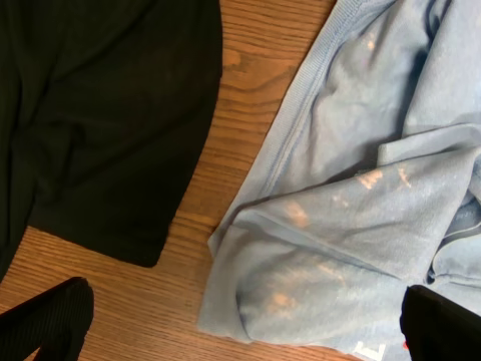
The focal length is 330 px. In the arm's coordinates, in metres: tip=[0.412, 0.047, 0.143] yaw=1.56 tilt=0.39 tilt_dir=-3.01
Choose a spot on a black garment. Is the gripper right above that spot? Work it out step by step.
Black garment: at (73, 81)
Spot straight below the gripper: (258, 217)
Error right in the picture ~ -0.135 m
Error up in the picture ~ 0.094 m
Picture right, in the arm's axes = (cos(yaw), sin(yaw)) = (cos(1.56), sin(1.56)) = (0.011, 1.000)
Picture up, in the arm's axes = (-sin(yaw), cos(yaw)) = (-1.000, 0.011)
Move = error right * picture right + error up * picture up = -0.135 * (0.011, 1.000) + 0.094 * (-1.000, 0.011) = (-0.095, -0.134) m
Target = tip + move = (0.412, 0.047) + (-0.095, -0.134) = (0.317, -0.087) m
Distance to move = sqrt((-0.095)**2 + (-0.134)**2) = 0.164 m
Lined up (within 0.02 m)? 0.164 >= 0.02, so no
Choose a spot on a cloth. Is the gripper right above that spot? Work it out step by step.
Cloth: at (403, 194)
Spot straight below the gripper: (258, 217)
Error right in the picture ~ 0.087 m
Error up in the picture ~ 0.020 m
Picture right, in the arm's axes = (cos(yaw), sin(yaw)) = (cos(1.56), sin(1.56)) = (0.011, 1.000)
Picture up, in the arm's axes = (-sin(yaw), cos(yaw)) = (-1.000, 0.011)
Move = error right * picture right + error up * picture up = 0.087 * (0.011, 1.000) + 0.020 * (-1.000, 0.011) = (-0.019, 0.087) m
Target = tip + move = (0.412, 0.047) + (-0.019, 0.087) = (0.393, 0.134) m
Distance to move = sqrt((-0.019)**2 + 0.087**2) = 0.089 m
Lined up (within 0.02 m)? 0.089 >= 0.02, so no
